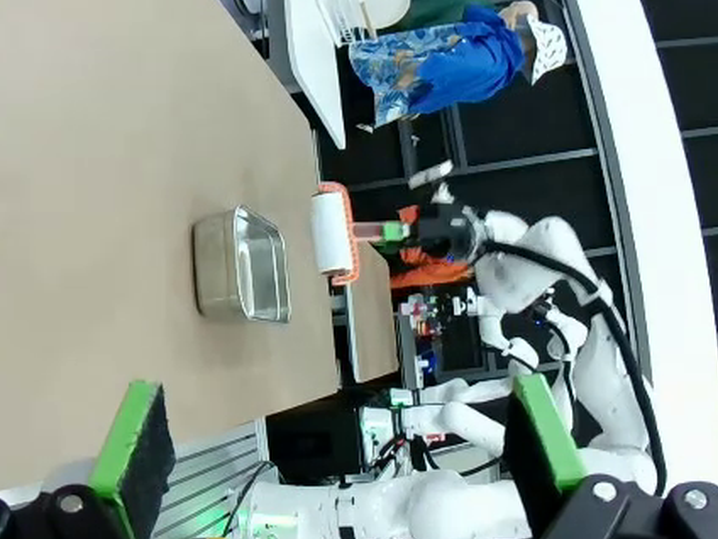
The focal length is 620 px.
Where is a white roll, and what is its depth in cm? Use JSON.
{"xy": [329, 212], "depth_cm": 80.6}
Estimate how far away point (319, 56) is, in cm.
172.6
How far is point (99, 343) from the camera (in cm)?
44.7
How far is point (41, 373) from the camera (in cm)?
37.1
